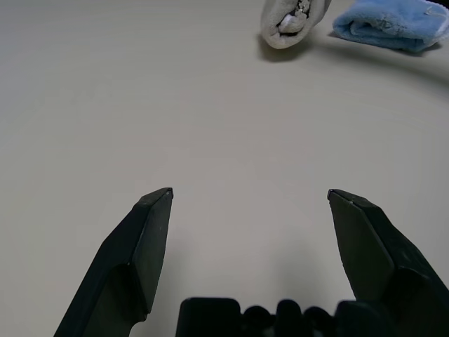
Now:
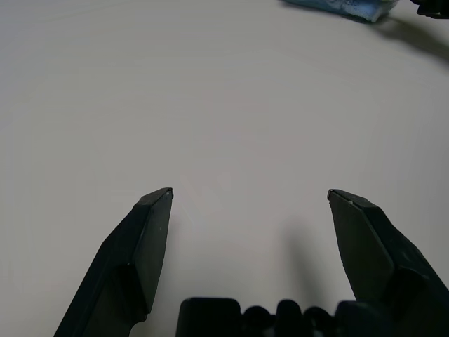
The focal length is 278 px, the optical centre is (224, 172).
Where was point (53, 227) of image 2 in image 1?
hidden
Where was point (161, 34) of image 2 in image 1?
[215, 61]
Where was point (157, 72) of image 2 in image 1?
[211, 97]
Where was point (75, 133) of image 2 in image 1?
[139, 150]
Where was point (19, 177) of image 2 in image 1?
[92, 187]
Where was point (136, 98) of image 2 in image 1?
[192, 121]
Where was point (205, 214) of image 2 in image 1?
[254, 232]
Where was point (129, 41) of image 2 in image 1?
[186, 69]
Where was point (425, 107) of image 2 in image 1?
out of view
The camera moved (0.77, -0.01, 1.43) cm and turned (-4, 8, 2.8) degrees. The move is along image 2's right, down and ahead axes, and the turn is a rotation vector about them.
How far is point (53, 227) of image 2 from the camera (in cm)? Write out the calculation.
Same point in image 1: hidden, so can't triangulate
Depth ≈ 16.8 cm
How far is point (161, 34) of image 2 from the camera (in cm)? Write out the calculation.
Same point in image 1: (215, 61)
Lens distortion: small
With the camera's turn undone = (215, 61) rotated by (4, -8, -2.8) degrees = (169, 37)
Shift in x = 169 - 161 = 8 px, too small to triangulate
Depth ≈ 38.1 cm
